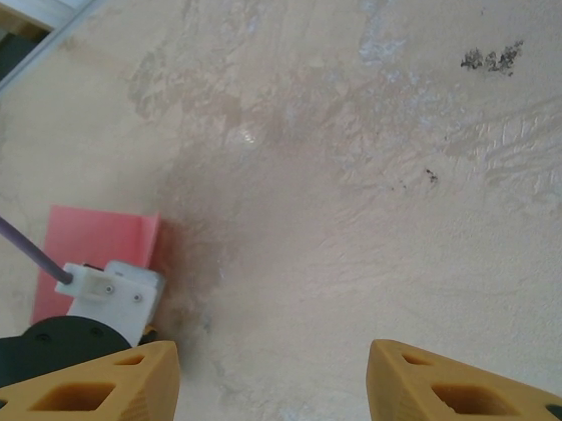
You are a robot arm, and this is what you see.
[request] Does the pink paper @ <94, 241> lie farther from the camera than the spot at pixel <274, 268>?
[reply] Yes
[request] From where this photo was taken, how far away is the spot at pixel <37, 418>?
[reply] 5.9 cm, roughly.
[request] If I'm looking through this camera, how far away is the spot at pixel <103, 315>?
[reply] Approximately 26.6 cm.
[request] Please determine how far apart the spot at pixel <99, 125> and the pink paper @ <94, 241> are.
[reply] It comes to 18.0 cm.
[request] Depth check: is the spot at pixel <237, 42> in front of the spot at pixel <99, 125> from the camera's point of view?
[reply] Yes
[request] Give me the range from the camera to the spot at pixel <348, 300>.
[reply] I'd estimate 26.6 cm.
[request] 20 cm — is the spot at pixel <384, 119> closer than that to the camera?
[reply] No
